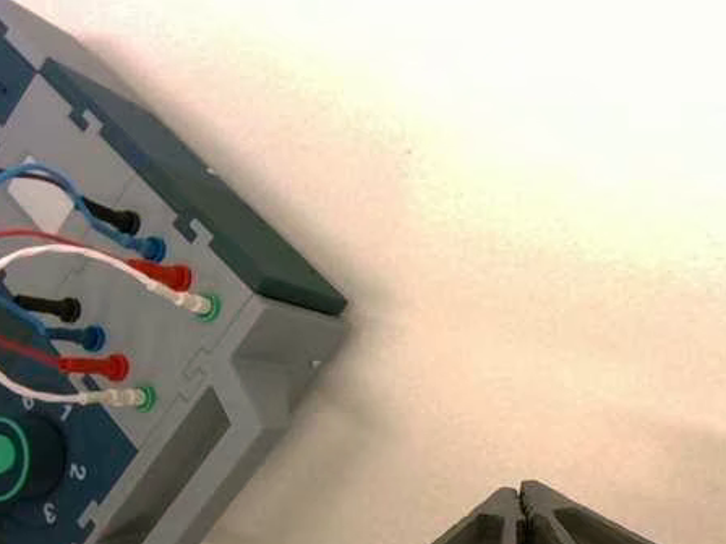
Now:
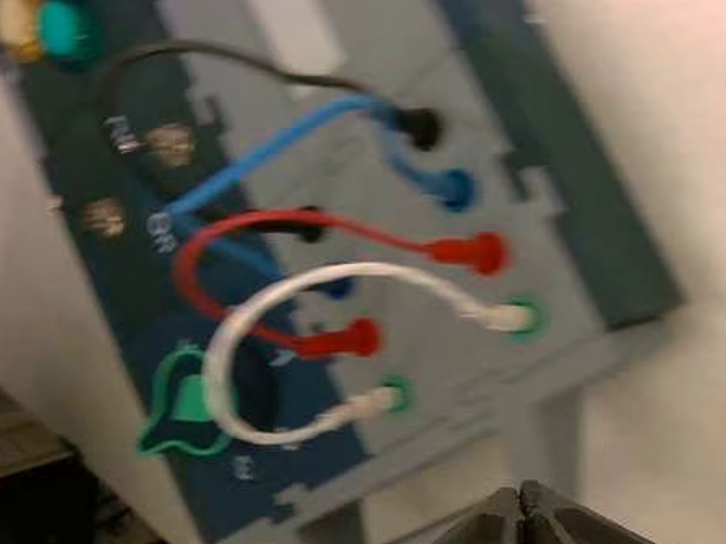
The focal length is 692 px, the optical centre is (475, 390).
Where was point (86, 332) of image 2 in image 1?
out of view
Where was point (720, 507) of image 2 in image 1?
out of view
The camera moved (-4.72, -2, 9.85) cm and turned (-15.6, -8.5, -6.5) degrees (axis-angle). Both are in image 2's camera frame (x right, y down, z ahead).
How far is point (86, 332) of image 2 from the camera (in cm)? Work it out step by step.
Same point in image 1: out of view, so can't triangulate
Estimated depth ≈ 46.7 cm
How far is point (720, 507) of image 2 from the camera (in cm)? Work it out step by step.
Same point in image 1: out of view, so can't triangulate
Estimated depth ≈ 27.5 cm
